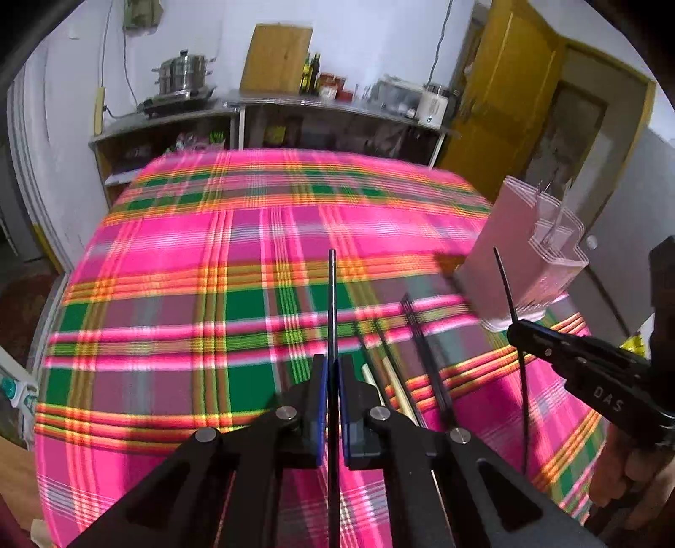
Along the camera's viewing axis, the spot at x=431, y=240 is 336 millimetres out.
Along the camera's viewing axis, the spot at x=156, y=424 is 136 millimetres out.
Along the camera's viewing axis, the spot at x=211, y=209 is 298 millimetres out.
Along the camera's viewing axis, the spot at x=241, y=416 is 159 millimetres out.
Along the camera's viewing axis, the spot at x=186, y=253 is 241 millimetres out.
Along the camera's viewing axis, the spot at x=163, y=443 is 130 millimetres out.
